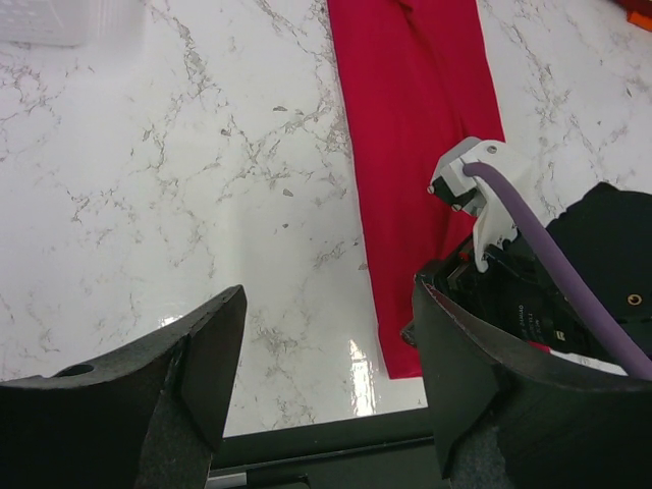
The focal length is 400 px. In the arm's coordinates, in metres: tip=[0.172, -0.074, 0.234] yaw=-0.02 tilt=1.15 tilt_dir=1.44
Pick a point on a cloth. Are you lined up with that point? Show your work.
Cloth: at (418, 87)
Going straight down, the gripper lands at: (271, 327)
Offset right in the picture: about 0.153 m
Offset up in the picture: about 0.265 m
Picture right, in the arm's axes = (cos(yaw), sin(yaw)) = (cos(-0.02), sin(-0.02)) = (1.000, -0.020)
Picture up, in the arm's axes = (-sin(yaw), cos(yaw)) = (0.020, 1.000)
Move = offset right * picture right + offset up * picture up = 0.153 * (1.000, -0.020) + 0.265 * (0.020, 1.000) = (0.158, 0.262) m
Goal = tip + move = (0.172, -0.074) + (0.158, 0.262) = (0.330, 0.188) m
Length of the move = sqrt(0.158^2 + 0.262^2) = 0.306 m
Lined up (within 0.02 m)? 0.306 >= 0.02, so no
